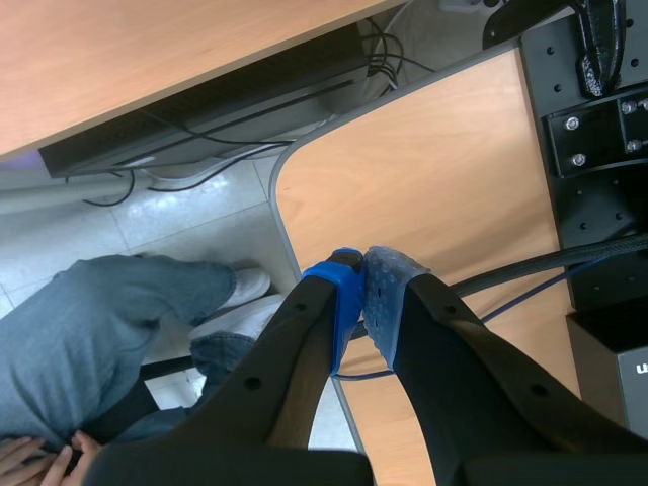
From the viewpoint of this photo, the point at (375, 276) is 12 cm away.
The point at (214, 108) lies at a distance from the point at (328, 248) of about 29 cm.
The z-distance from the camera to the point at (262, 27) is 35 cm.
